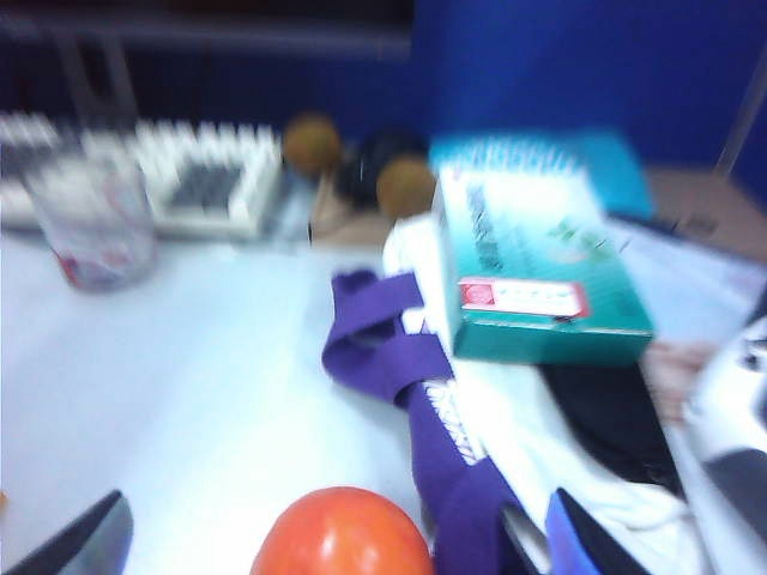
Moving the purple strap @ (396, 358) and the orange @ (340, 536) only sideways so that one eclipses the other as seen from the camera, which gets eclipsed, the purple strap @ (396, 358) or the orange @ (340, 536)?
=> the purple strap
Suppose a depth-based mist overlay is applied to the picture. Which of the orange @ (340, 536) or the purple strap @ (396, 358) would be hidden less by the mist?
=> the orange
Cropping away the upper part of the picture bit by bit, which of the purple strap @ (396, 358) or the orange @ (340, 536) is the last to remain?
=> the orange
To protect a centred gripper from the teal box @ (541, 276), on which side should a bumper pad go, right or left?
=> right
